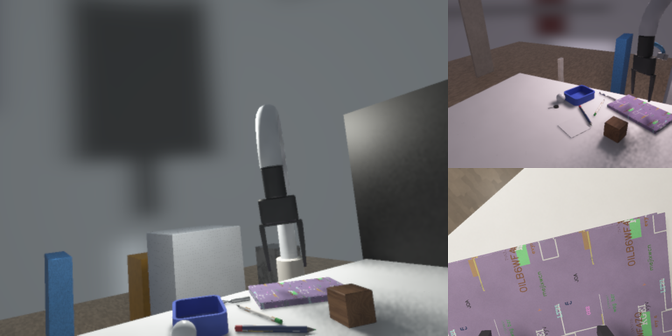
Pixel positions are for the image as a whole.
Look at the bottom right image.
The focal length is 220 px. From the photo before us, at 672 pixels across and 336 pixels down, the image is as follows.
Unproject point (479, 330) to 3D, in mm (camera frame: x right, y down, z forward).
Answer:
(-74, 72, 189)

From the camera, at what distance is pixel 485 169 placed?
3.446 ft

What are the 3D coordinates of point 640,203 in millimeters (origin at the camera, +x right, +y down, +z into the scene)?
(71, -42, 204)

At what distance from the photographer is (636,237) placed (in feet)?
0.642

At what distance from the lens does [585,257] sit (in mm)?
192

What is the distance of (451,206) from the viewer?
105.2 cm

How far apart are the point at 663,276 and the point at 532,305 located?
12.3 cm

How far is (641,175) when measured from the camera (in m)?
0.200

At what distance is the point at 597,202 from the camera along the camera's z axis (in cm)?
19.8

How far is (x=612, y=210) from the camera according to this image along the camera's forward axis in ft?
0.661

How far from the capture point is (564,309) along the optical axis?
197 millimetres

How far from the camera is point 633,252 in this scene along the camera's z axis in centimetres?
19.8

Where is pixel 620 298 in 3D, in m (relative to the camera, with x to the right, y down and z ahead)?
(0.056, 0.044, 0.204)
